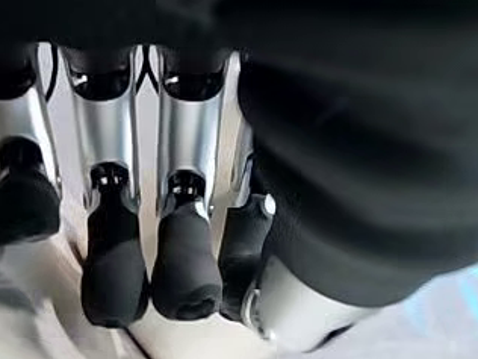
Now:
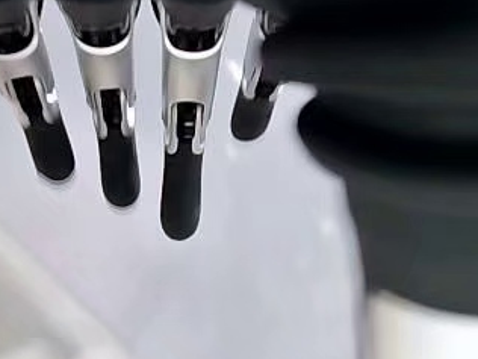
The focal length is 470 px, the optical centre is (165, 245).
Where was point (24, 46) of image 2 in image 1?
on the gripper
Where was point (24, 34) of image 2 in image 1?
on the gripper
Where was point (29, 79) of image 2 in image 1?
on the gripper
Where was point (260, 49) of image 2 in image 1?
on the gripper
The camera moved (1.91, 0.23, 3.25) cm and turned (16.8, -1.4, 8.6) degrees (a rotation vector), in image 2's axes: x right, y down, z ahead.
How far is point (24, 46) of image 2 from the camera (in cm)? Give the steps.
Same point in image 1: it moves with the camera, so can't triangulate
Estimated depth ≈ 10.9 cm
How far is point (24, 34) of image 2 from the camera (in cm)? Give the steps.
Same point in image 1: it moves with the camera, so can't triangulate
Estimated depth ≈ 10.3 cm
